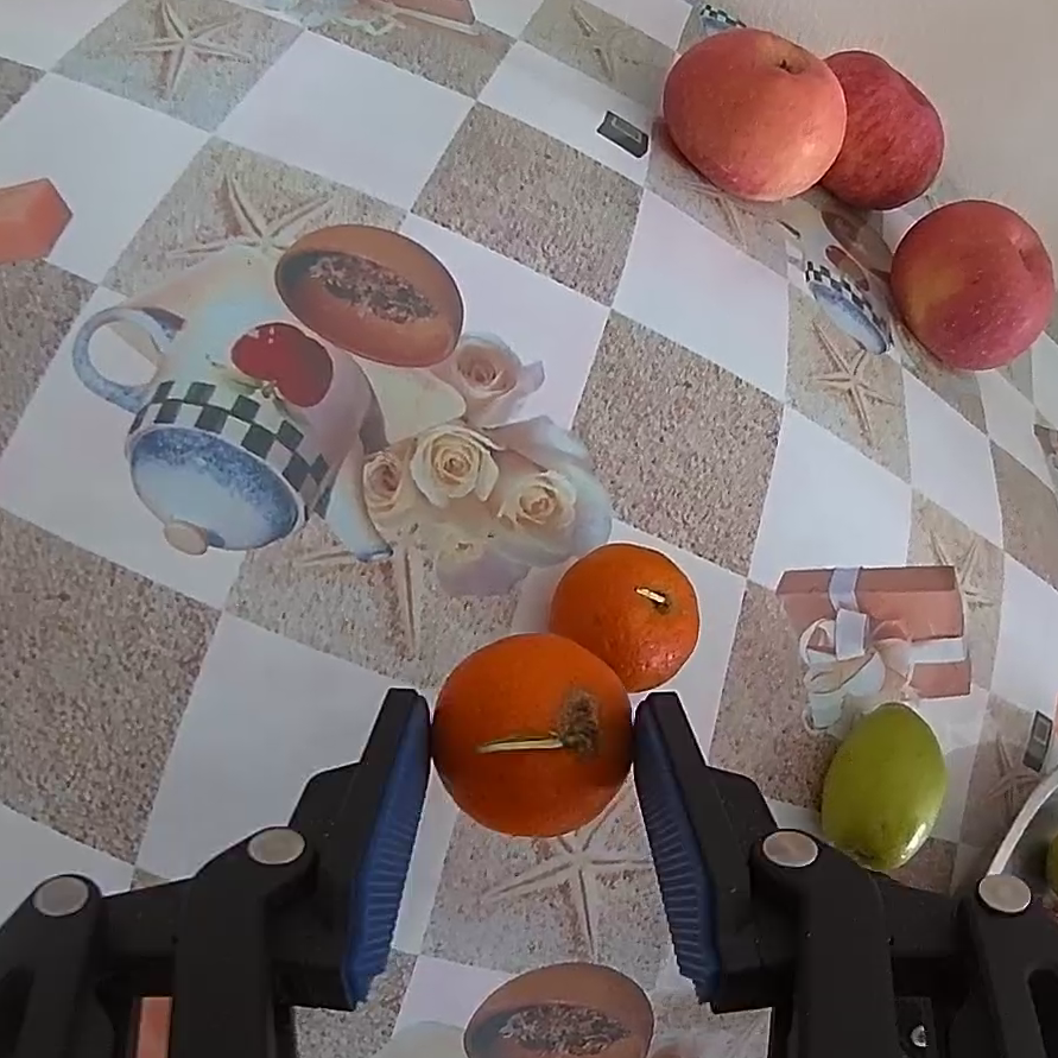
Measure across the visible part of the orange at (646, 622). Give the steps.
Actual size: about 3.4 cm
Edge pixels: (572, 564), (689, 656)
Apparent size = sqrt((689 - 572)^2 + (656 - 564)^2) = 149 px
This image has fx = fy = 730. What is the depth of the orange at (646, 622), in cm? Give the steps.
Distance = focal length * actual size / apparent size = 730 * 3.4 / 149 = 16.7 cm
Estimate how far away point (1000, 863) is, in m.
0.18
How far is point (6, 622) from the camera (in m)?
0.13
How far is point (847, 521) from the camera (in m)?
0.22
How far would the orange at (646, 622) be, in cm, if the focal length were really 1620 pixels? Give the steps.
Distance = focal length * actual size / apparent size = 1620 * 3.4 / 149 = 37.0 cm
